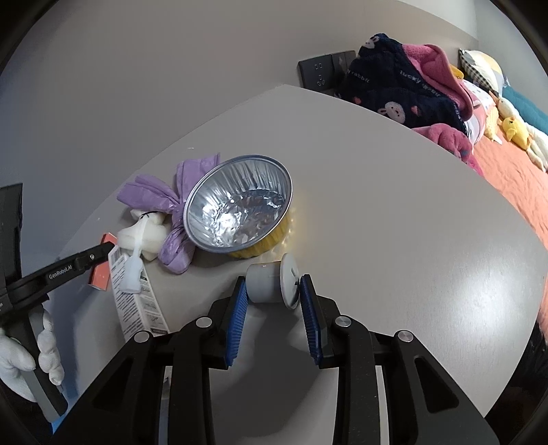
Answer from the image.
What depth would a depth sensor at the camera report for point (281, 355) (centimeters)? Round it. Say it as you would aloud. Eleven centimetres
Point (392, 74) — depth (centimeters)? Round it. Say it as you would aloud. Twenty-five centimetres
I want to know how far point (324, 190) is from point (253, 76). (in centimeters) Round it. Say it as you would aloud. Twenty-eight centimetres
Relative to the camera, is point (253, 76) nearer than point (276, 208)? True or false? False
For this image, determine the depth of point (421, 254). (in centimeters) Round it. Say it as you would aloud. Twelve centimetres
